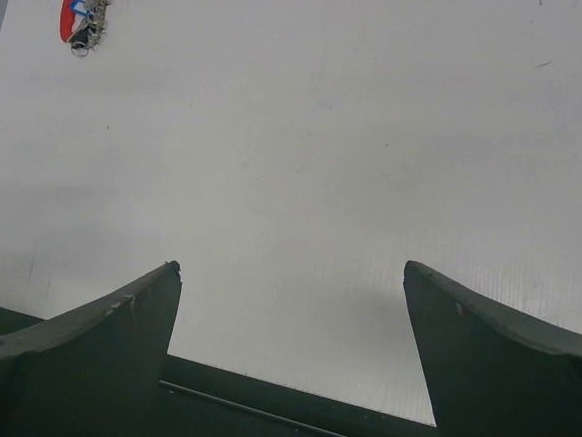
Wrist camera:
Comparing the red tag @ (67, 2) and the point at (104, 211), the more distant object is the red tag @ (67, 2).
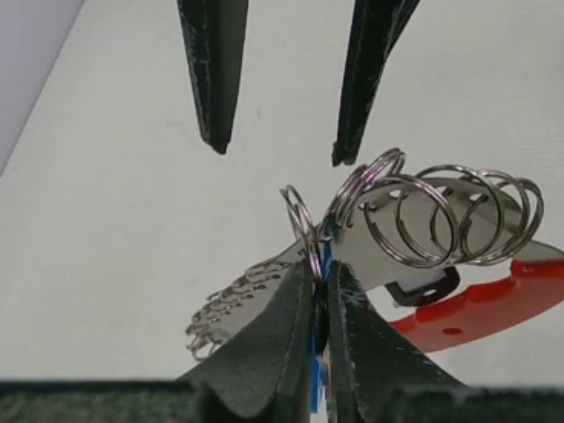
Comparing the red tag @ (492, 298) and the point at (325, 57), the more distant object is the point at (325, 57).
